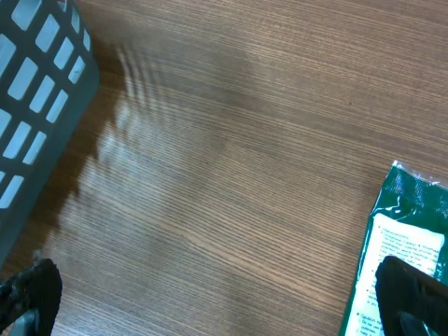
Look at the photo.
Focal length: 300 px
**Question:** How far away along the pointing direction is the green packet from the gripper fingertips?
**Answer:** Approx. 0.121 meters

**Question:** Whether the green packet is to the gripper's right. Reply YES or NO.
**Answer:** YES

